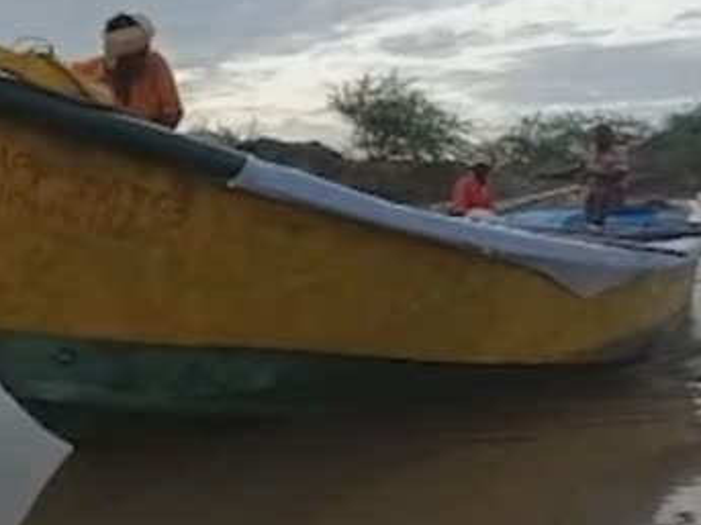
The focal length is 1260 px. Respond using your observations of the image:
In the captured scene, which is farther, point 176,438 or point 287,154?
point 287,154

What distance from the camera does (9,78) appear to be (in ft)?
13.5

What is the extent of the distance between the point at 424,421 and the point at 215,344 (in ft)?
3.78

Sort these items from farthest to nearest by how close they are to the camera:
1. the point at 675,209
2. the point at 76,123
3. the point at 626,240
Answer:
the point at 675,209
the point at 626,240
the point at 76,123

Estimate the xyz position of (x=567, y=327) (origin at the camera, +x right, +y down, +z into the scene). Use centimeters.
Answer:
(103, 31, 626)

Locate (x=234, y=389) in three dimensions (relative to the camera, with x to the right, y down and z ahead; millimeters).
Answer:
(-446, 483, 4821)

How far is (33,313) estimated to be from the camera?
446cm

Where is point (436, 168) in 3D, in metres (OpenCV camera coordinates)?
(1.77, -1.97, 26.66)

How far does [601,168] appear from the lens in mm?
10117

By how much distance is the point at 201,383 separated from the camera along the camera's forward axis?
187 inches

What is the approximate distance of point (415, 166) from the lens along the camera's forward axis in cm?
2696

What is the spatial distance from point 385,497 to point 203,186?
1.23 m

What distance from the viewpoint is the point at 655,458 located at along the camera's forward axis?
499cm

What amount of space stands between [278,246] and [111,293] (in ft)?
2.10

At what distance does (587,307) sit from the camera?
6358mm

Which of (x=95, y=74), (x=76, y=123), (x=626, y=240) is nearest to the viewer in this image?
(x=76, y=123)

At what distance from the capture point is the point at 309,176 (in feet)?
15.4

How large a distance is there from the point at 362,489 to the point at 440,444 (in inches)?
29.0

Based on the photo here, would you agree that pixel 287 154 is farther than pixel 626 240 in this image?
Yes

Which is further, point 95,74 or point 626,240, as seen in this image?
point 626,240

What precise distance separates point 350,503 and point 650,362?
12.3ft

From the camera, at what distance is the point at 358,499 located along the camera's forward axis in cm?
431

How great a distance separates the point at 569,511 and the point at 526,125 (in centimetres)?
2804
